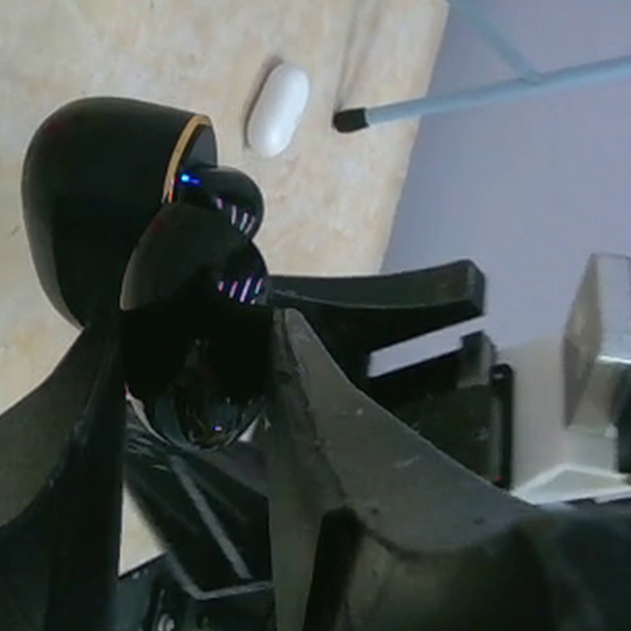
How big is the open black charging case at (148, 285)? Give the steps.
Physical size ≈ 5.3 cm
Endpoints: (136, 103), (158, 435)
Size in the image = sqrt((158 - 136)^2 + (435 - 103)^2) = 333 px
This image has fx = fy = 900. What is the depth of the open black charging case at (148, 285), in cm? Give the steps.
Distance = focal length * physical size / size in the image = 900 * 5.3 / 333 = 14.3 cm
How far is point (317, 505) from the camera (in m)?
0.082
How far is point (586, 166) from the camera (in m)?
0.897
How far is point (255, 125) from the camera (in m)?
0.598
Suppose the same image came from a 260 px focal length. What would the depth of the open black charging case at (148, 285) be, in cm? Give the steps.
Distance = focal length * physical size / size in the image = 260 * 5.3 / 333 = 4.1 cm
